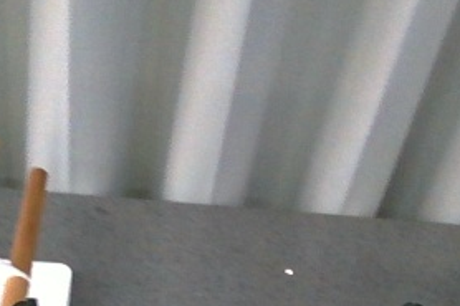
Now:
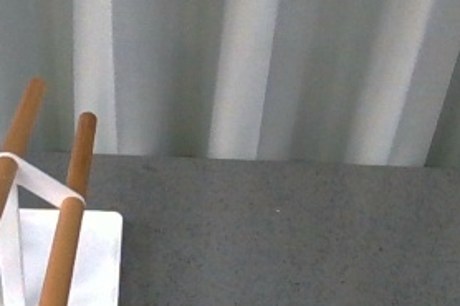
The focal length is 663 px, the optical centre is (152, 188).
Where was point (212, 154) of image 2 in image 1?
[166, 196]
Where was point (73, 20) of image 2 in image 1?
[28, 56]
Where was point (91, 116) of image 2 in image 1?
[41, 172]
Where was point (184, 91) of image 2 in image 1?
[140, 131]
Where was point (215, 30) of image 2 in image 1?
[175, 74]
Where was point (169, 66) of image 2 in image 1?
[126, 107]
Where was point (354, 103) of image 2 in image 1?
[311, 150]
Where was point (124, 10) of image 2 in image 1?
[82, 52]
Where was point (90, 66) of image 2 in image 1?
[44, 104]
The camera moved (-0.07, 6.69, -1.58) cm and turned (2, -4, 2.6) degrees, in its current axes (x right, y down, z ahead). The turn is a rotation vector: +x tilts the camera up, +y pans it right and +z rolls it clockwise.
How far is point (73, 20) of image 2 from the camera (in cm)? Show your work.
Same point in image 1: (28, 56)
Lens distortion: small
Corrected for the turn = (28, 56) rotated by (-2, 4, -2.6) degrees = (71, 86)
Disparity in y = 86 - 20 = 66 px
Pixels from centre = 86 - 188 = -102 px
Depth = (focal length * move down - pixels from centre * move ahead) / disparity = (663 * 6.69 - (-102) * (-1.58)) / 66 = (4435.47 - 161.16) / 66 = 4274.31 / 66 = 64.8 cm
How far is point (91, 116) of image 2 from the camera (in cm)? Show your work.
Same point in image 1: (41, 172)
Lens distortion: small
Corrected for the turn = (41, 172) rotated by (-2, 4, -2.6) degrees = (88, 199)
Disparity in y = 199 - 116 = 83 px
Pixels from centre = 199 - 188 = 11 px
Depth = (focal length * move down - pixels from centre * move ahead) / disparity = (663 * 6.69 - 11 * (-1.58)) / 83 = (4435.47 - (-17.38)) / 83 = 4452.85 / 83 = 53.6 cm
